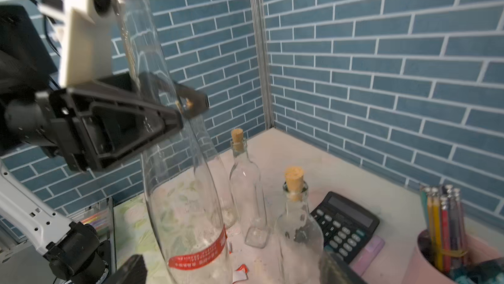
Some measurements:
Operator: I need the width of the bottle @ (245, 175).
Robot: Around 6.1cm across.
